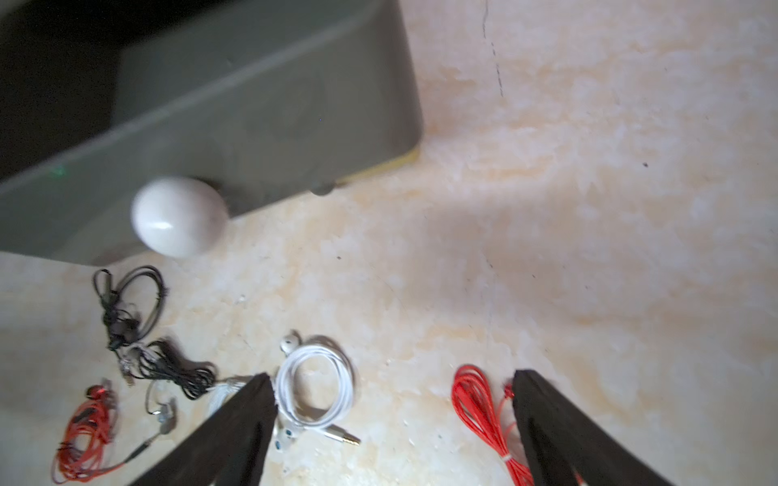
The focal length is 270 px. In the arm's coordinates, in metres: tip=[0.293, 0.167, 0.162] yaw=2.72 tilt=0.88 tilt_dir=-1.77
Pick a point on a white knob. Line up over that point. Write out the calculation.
White knob: at (179, 209)
Where the gripper would land: (439, 374)
Gap right in the picture ≈ -0.066 m
Gap up in the picture ≈ 0.055 m
Picture right, in the arm's axes = (cos(yaw), sin(yaw)) = (cos(2.72), sin(2.72)) = (-0.912, 0.409)
Picture up, in the arm's axes = (-sin(yaw), cos(yaw)) = (-0.409, -0.912)
Move = gap right * picture right + gap up * picture up = -0.066 * (-0.912, 0.409) + 0.055 * (-0.409, -0.912) = (0.038, -0.077) m
Target = tip + move = (0.293, 0.167) + (0.038, -0.077) = (0.331, 0.090) m
Distance to move = sqrt(0.038^2 + (-0.077)^2) = 0.086 m
Lined up before the move (within 0.02 m)? 0.086 >= 0.02, so no
